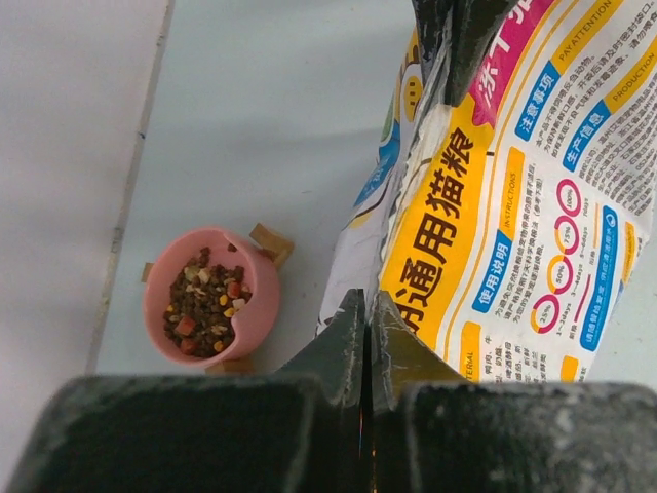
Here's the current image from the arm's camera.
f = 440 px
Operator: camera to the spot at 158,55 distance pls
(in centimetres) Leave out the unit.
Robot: 61.1
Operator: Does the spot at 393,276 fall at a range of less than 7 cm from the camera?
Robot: Nope
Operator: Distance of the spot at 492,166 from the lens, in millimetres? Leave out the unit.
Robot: 173
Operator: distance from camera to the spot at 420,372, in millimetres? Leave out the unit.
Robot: 80
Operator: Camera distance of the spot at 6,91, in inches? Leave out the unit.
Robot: 18.3
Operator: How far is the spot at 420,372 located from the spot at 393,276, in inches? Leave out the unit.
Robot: 2.9
